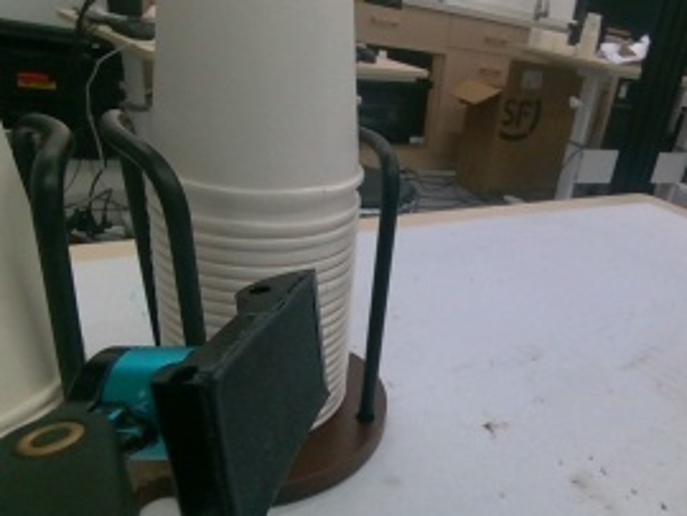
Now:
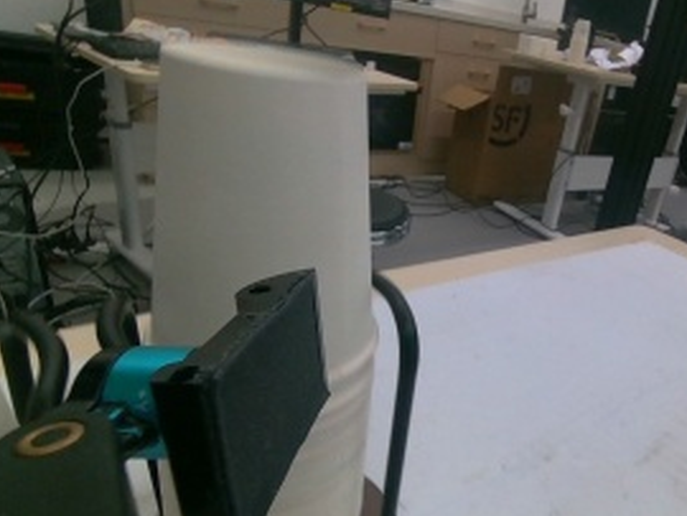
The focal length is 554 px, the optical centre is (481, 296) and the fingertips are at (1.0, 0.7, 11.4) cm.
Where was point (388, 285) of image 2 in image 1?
[376, 137]
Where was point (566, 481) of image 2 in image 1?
[552, 376]
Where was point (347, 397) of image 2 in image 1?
[333, 245]
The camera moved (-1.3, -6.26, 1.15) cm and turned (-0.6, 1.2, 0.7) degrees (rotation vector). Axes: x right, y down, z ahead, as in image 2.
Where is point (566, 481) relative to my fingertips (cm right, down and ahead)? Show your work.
Match in image 1: (552, 376)
Lens distortion: small
Without the rotation = (552, 376) rotated by (0.6, -1.2, -0.7) degrees = (541, 369)
Disparity in y = 369 − 481 = -112 px
Pixels from centre = 369 − 296 = 73 px
Depth = (focal length × move down − pixels from centre × move ahead) ÷ disparity = (554 × (-6.26) − 73 × 1.15) ÷ (-112) = (-3468.04 − 83.95) ÷ (-112) = -3551.99 ÷ (-112) = 31.7 cm
Right of the camera = (x − centre x) × depth ÷ focal length = (566 − 481) × 31.7 ÷ 554 = 4.9 cm
Down from the camera = (y − centre y) × depth ÷ focal length = (481 − 296) × 31.7 ÷ 554 = 10.6 cm
Offset = (right, down, depth) − fingertips = (4.9, 10.6, 31.7) − (1.0, 0.7, 11.4) = (3.9, 9.9, 20.3) cm
Between the fingers? no
